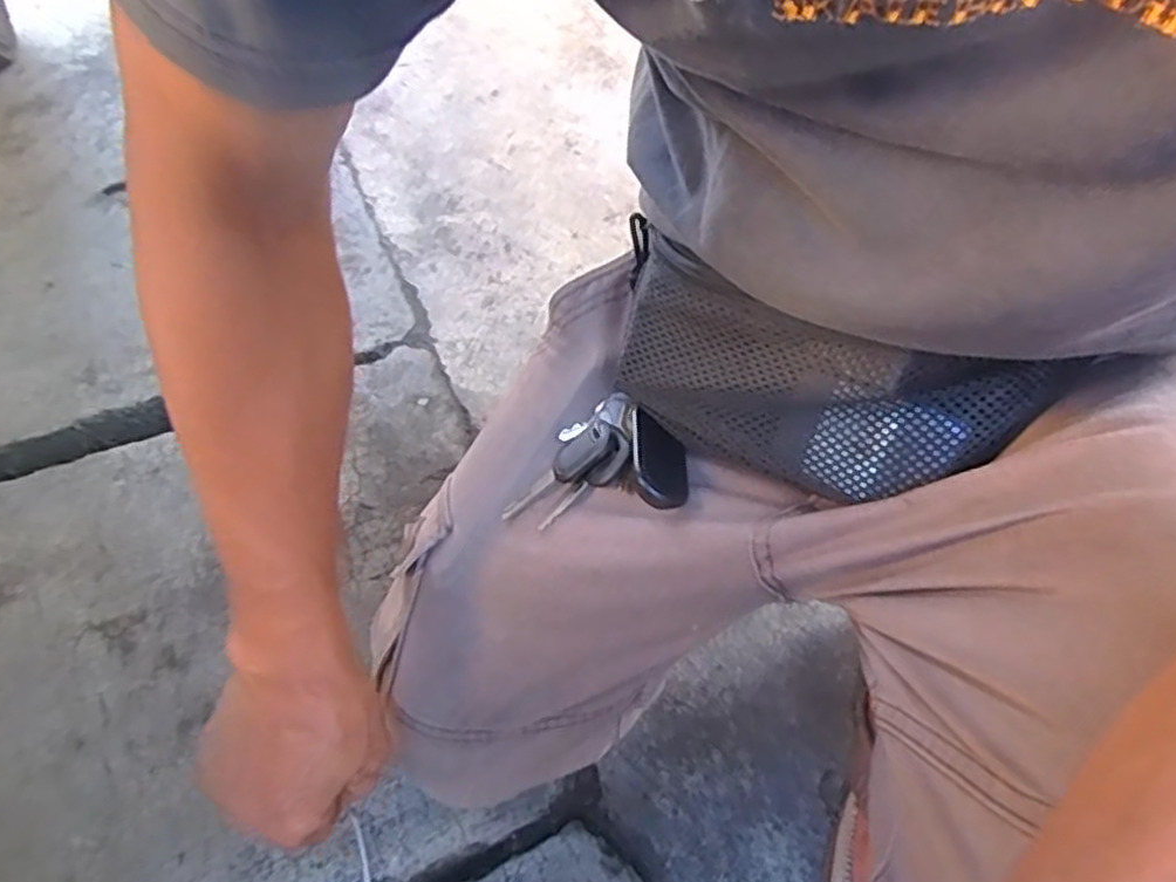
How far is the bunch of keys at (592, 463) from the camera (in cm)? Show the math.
Edges: (502, 513), (688, 483)
Actual span ≈ 9.8 cm
Apparent span = √((688 - 502)² + (513 - 483)²) = 188 px
Focal length ≈ 780 px
Depth = focal length · actual span / apparent span = 780 · 9.8 / 188 = 40.7 cm
